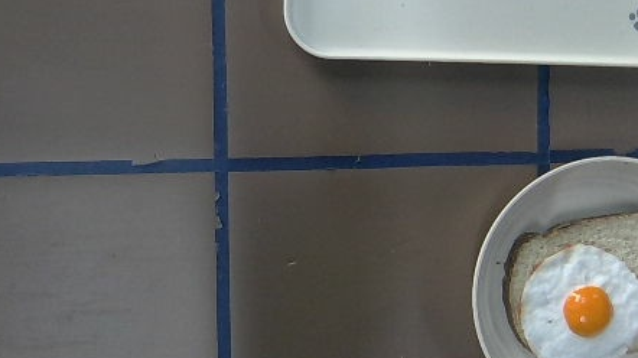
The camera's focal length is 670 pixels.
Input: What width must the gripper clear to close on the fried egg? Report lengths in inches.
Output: 4 in wide.
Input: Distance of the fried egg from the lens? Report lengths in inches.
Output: Estimated at 19 in.
